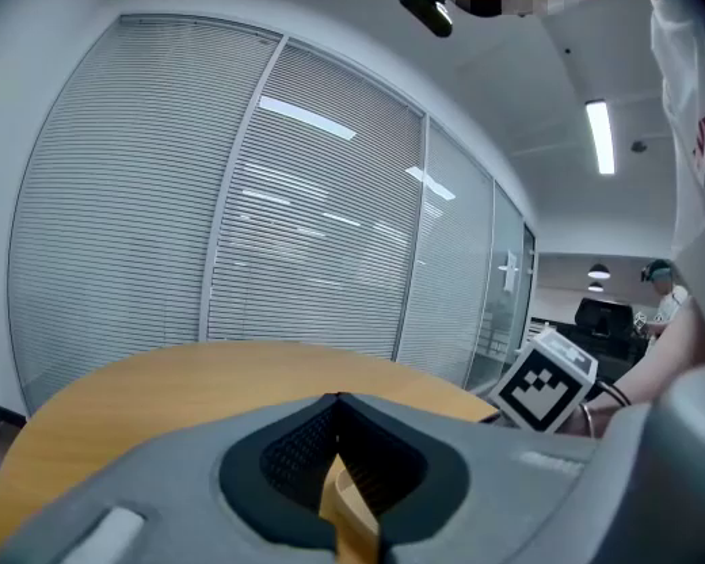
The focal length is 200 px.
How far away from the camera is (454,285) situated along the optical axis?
5.135 feet

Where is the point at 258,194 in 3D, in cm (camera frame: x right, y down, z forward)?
(-40.5, -38.5, 80.9)

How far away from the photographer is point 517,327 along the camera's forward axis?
274.4 cm

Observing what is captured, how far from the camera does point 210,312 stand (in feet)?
2.42

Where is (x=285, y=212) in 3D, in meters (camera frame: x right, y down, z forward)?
(-0.300, -0.319, 0.878)

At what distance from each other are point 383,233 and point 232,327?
0.92 meters

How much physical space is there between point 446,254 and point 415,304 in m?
0.49

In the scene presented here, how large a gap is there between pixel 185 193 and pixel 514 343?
4143 mm

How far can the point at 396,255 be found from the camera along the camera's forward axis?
1230 millimetres

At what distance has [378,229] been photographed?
3.766 feet

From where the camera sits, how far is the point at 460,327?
5.474 feet

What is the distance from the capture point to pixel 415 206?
4.224ft

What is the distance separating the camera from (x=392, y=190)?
1182 millimetres

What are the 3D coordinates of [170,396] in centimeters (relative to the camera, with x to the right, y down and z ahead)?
(-36.9, 22.8, 29.1)

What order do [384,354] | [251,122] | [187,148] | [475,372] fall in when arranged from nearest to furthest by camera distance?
[187,148], [251,122], [384,354], [475,372]

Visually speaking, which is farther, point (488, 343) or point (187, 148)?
point (488, 343)

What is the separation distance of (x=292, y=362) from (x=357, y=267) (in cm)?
62.4

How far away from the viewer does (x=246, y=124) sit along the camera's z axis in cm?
73.6

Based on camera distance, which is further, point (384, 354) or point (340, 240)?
point (384, 354)

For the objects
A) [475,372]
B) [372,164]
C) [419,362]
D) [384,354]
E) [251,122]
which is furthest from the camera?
[475,372]

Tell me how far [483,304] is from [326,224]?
69.53 inches

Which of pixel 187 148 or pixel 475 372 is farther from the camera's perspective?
pixel 475 372

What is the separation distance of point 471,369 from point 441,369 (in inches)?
24.09
